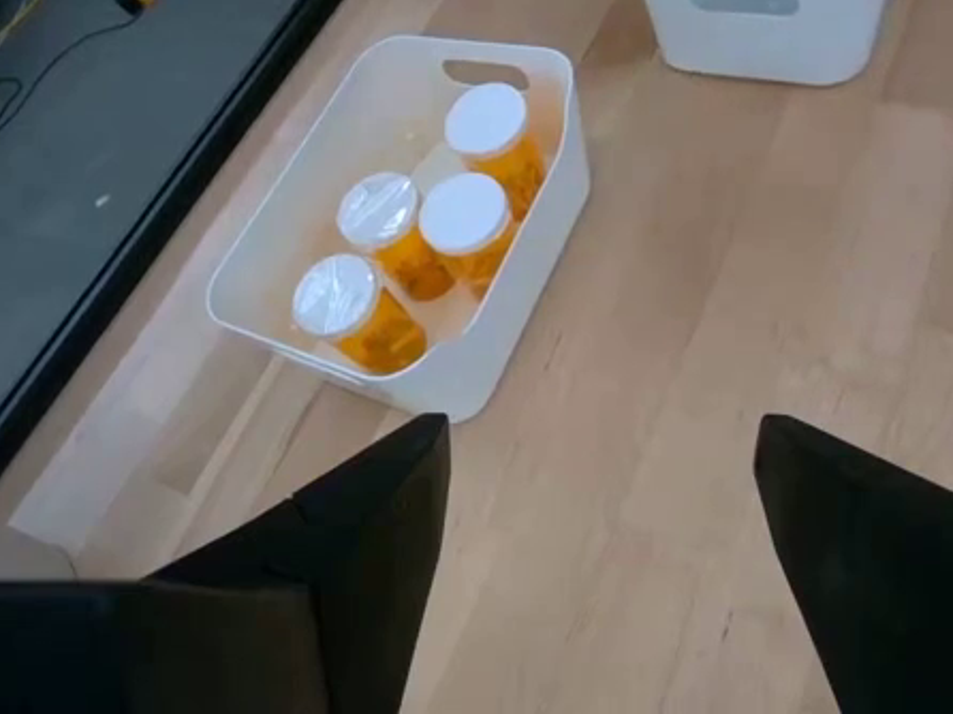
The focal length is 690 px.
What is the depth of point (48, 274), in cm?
192.5
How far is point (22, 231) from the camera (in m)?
2.044
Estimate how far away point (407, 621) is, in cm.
8.8
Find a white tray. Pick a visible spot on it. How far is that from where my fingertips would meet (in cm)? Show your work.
Where the fingertips would meet: pixel (599, 457), depth ~ 11.0 cm
White tray: pixel (381, 125), depth ~ 43.0 cm
Forward = object depth - fingertip depth = 43.0 - 11.0 = 32.0 cm
Right of the fingertips ~ -10.6 cm
Down from the fingertips ~ -15.1 cm
Straight-line distance = sqrt(forward**2 + right**2 + down**2) = sqrt(32.0**2 + (-10.6)**2 + (-15.1)**2) = 36.9 cm
